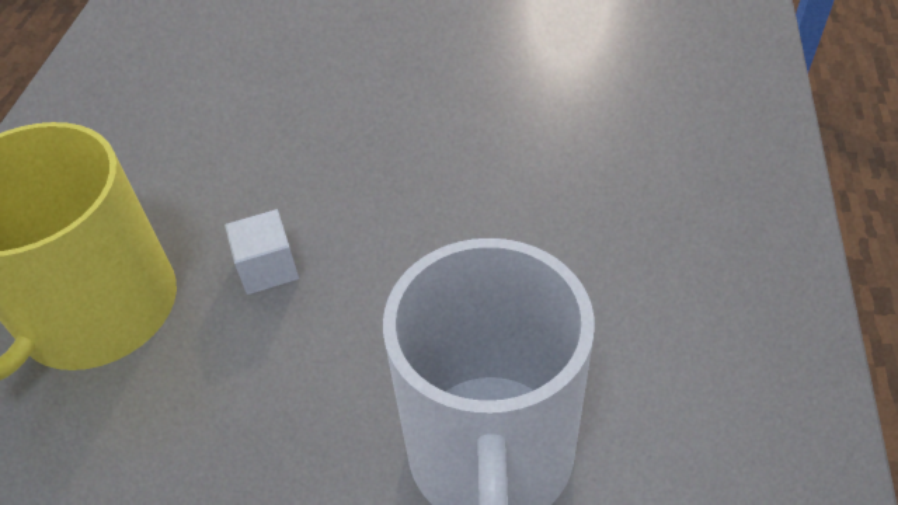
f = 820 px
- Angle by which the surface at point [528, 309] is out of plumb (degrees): 0
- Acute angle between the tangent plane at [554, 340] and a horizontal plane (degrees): 90
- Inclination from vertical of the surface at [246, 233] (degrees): 90
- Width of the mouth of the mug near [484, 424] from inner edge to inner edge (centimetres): 6.9
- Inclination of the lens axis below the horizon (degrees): 50
